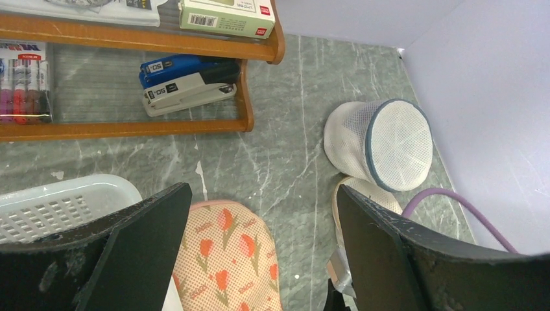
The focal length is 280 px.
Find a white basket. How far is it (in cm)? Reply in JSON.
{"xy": [379, 150], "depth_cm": 46.5}
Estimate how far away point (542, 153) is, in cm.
57.4
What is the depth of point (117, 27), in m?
0.29
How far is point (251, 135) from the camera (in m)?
0.49
